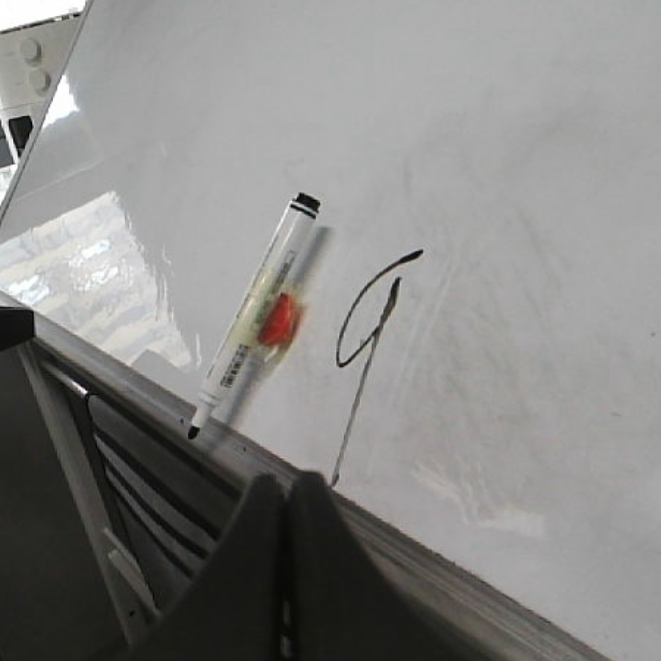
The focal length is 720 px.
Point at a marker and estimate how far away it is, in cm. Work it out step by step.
Pixel: (291, 234)
Edges: (194, 437), (309, 197)
Apparent size = √((309 - 194)² + (437 - 197)²) = 266 px
Actual size ≈ 13.5 cm
Distance from the camera = focal length × actual size / apparent size = 720 × 13.5 / 266 = 36.5 cm
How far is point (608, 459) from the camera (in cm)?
22.7
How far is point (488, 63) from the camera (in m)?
0.32
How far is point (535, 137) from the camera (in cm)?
29.0
